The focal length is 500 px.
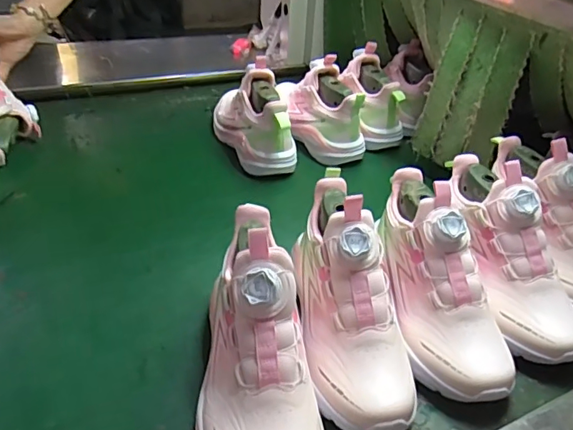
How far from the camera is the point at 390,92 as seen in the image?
2.488 feet

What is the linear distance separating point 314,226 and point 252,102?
295 mm

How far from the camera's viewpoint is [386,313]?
431mm

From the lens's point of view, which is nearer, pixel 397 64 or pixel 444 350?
pixel 444 350

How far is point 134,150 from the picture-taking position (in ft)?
2.582

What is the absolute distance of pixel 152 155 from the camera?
2.531 ft

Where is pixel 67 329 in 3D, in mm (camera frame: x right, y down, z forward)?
(-209, 110, 488)

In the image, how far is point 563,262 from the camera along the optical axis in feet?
1.754

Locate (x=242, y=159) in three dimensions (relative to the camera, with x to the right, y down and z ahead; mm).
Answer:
(-64, -83, 743)

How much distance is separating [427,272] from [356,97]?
1.106 ft

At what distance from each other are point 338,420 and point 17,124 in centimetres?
63.7

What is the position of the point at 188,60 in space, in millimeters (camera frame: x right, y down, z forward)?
(-214, -339, 1107)

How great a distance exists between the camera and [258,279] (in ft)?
1.227

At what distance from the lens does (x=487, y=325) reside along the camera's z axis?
44.3 cm

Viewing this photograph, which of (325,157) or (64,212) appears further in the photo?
(325,157)

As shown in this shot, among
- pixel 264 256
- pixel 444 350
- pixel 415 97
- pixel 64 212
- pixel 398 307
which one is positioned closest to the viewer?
pixel 264 256

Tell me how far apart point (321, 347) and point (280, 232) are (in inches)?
8.42

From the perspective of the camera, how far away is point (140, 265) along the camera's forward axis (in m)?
0.562

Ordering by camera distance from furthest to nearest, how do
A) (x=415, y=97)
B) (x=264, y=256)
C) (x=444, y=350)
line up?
(x=415, y=97), (x=444, y=350), (x=264, y=256)

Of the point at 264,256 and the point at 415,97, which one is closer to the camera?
the point at 264,256

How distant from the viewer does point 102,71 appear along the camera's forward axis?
1.051 metres

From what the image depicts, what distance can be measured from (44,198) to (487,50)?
59.9 centimetres

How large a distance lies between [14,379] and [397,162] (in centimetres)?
61.6
